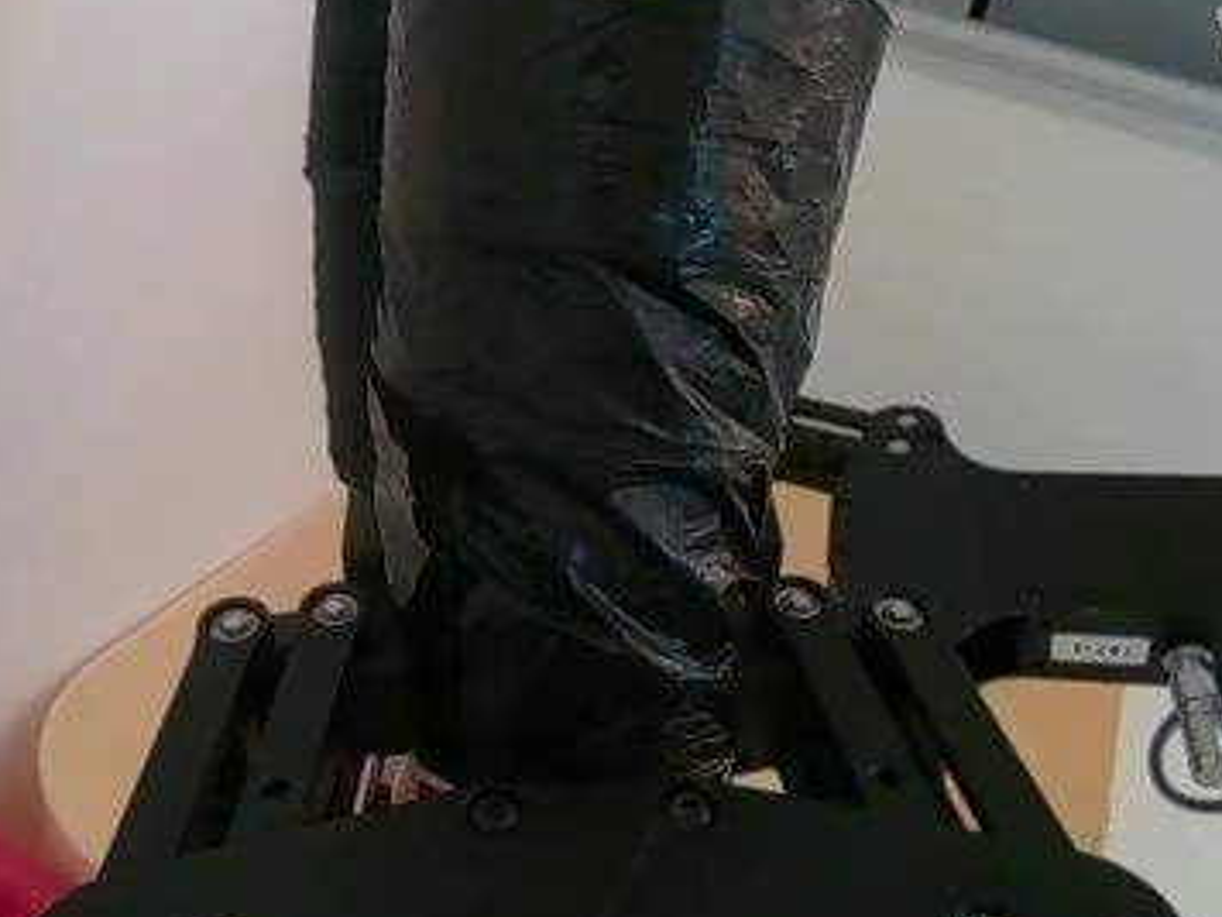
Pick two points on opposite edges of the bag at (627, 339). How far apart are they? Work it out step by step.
Actual size ≈ 4.6 cm
Edges: (378, 330), (814, 346)
Apparent size = sqrt((814 - 378)^2 + (346 - 330)^2) = 436 px
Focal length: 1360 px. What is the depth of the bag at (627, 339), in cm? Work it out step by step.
Depth = focal length * actual size / apparent size = 1360 * 4.6 / 436 = 14.3 cm
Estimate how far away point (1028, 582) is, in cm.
29.1
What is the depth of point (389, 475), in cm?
14.7
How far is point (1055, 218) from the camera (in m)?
0.762
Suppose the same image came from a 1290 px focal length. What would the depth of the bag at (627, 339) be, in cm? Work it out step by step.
Depth = focal length * actual size / apparent size = 1290 * 4.6 / 436 = 13.6 cm
